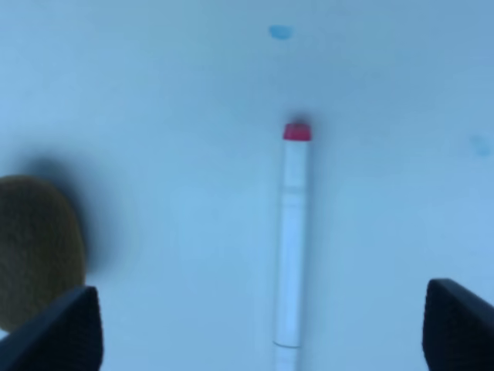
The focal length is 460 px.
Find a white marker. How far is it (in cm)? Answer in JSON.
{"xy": [297, 138], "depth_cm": 23.8}
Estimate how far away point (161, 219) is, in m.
0.261
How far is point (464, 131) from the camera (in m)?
0.233
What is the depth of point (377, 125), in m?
0.235
